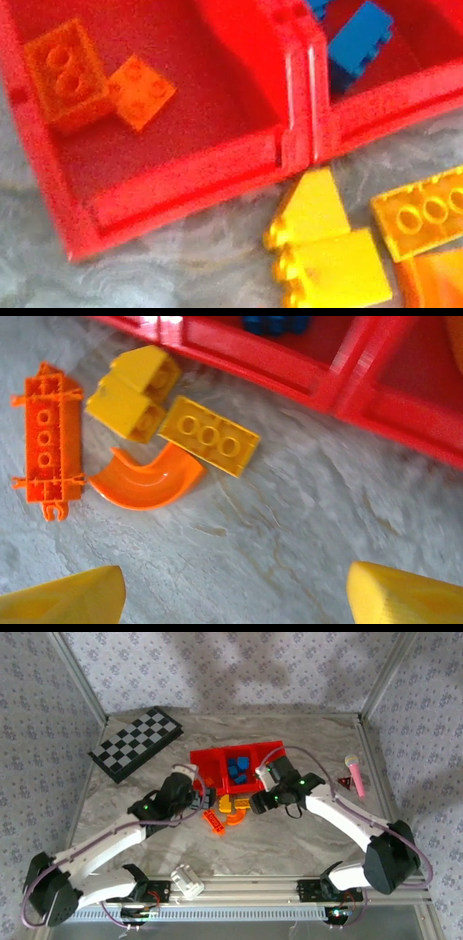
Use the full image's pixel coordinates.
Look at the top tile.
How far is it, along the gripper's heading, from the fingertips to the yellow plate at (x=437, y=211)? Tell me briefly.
Around 14.7 centimeters forward.

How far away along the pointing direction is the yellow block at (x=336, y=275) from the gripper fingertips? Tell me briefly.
10.9 centimeters forward.

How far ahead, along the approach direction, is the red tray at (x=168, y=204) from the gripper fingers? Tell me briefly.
Something like 12.2 centimeters.

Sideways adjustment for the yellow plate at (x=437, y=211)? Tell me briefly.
11.6 centimeters right.

